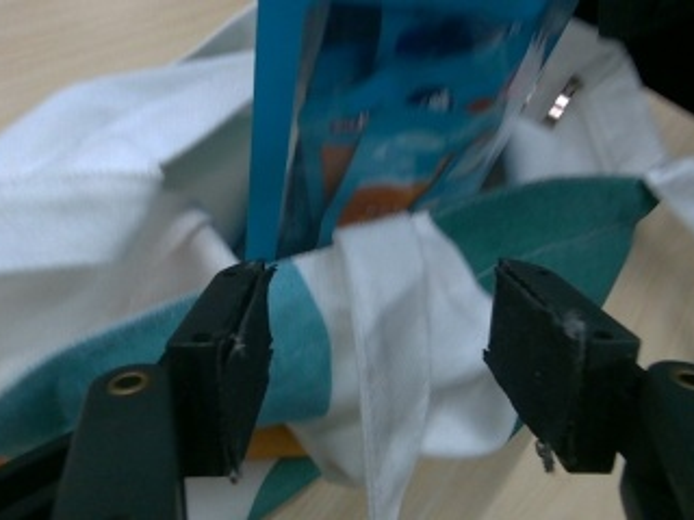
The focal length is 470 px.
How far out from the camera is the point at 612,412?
0.233ft

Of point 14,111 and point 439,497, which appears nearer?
point 439,497

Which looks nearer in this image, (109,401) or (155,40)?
(109,401)

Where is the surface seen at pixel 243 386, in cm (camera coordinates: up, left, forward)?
(-2.1, 1.7, 7.9)

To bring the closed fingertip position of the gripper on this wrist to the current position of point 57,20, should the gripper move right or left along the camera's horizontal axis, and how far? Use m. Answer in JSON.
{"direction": "left", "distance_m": 0.192}

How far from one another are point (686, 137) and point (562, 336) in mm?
421

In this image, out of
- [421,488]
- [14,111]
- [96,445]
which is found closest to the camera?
[96,445]

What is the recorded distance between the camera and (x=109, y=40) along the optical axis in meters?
0.295

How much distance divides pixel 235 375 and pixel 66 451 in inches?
0.99

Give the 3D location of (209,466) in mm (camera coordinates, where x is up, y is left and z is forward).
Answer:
(-32, 21, 72)

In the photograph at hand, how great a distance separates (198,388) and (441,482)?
14.7 cm

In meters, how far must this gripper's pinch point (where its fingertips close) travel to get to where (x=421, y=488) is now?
0.108

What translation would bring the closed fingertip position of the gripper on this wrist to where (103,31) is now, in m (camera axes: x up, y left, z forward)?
(0.155, 0.166, 0.186)

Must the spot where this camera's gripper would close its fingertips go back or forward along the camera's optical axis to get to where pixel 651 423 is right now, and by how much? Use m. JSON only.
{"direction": "back", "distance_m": 0.052}

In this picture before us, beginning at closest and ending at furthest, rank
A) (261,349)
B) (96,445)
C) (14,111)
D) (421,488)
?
(96,445), (261,349), (421,488), (14,111)

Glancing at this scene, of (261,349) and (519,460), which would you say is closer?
(261,349)

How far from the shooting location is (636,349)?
0.225 feet

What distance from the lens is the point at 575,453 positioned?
2.87 inches

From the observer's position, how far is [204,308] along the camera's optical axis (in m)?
0.081

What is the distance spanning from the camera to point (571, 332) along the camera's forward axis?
0.238 ft

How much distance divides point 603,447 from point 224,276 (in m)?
0.072

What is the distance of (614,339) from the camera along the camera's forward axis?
0.227ft

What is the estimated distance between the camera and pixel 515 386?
8.9 centimetres

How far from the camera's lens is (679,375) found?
0.213ft

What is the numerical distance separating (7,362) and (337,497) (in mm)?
132

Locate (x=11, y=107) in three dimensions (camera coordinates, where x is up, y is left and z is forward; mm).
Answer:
(80, 176, 244)
